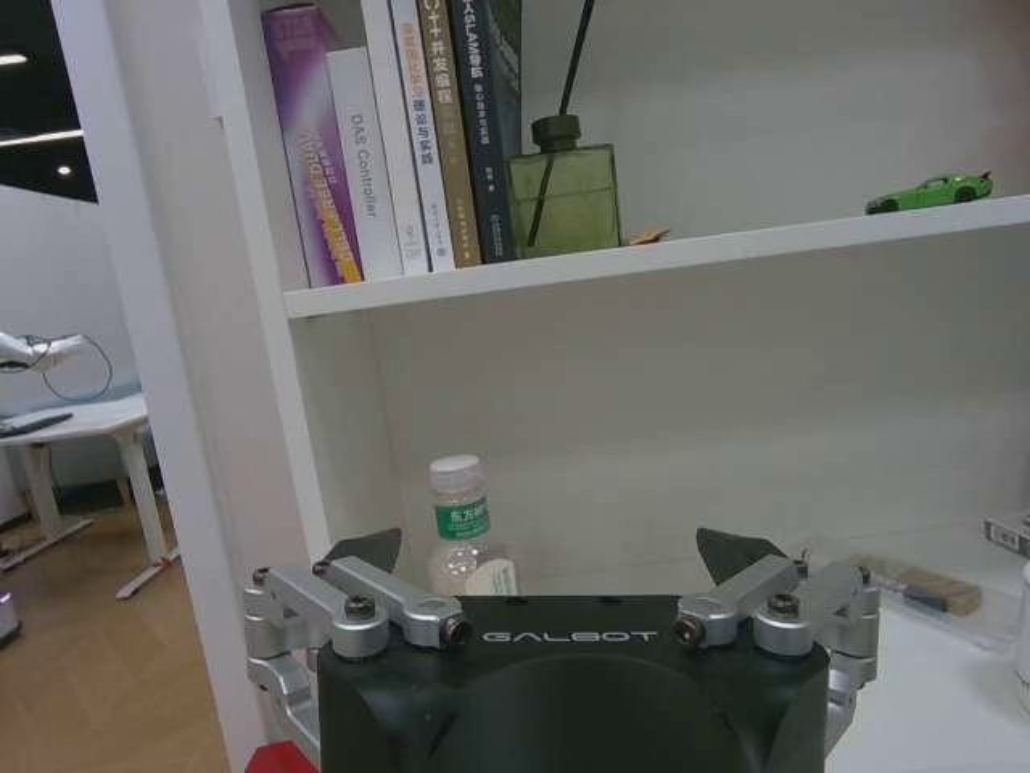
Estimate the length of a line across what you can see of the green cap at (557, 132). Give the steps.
Real size ≈ 4.0 cm
Opposite edges: (532, 136), (580, 130)
Apparent size = √((580 - 532)² + (136 - 130)²) = 48 px
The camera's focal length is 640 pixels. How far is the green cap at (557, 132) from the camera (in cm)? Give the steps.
Depth = focal length · real size / apparent size = 640 · 4.0 / 48 = 53.3 cm
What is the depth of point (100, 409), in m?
3.144
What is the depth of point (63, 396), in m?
3.179
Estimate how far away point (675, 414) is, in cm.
68.9
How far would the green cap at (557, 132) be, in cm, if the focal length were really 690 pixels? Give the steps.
Depth = focal length · real size / apparent size = 690 · 4.0 / 48 = 57.5 cm
